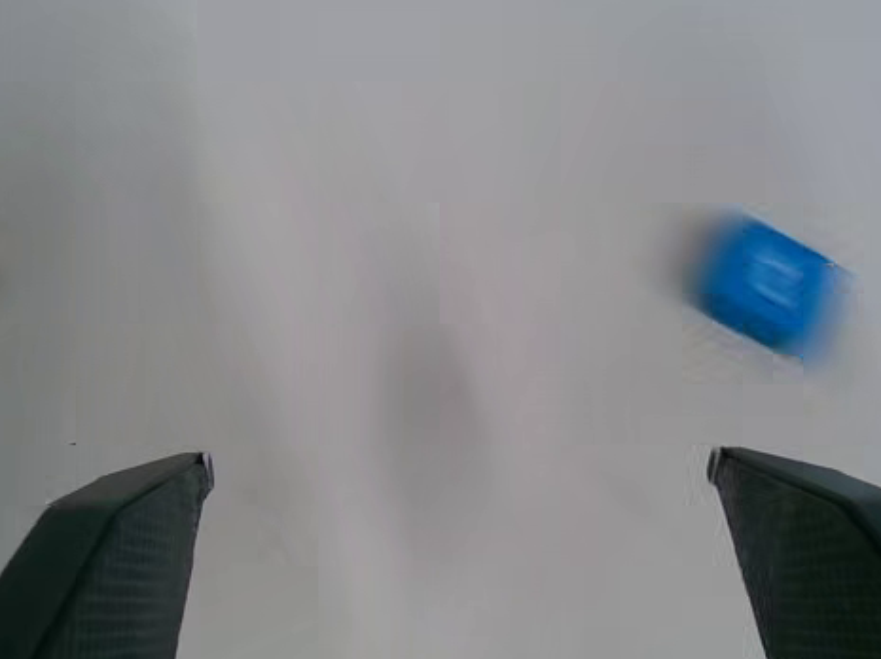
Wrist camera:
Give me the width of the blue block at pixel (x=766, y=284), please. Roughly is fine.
38 mm
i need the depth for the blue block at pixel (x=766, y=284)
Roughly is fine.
188 mm
